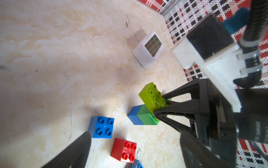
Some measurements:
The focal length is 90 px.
TCP approach distance the red square brick located at (123,150) - 40 mm
claw alignment to the red square brick located at (123,150) - left by 21 mm, then down by 93 mm
the green square brick located at (146,118) approach depth from fingertips - 82 mm
depth reading for the blue square brick located at (101,126) - 158 mm
side shift to align with the green square brick located at (146,118) - right by 23 mm
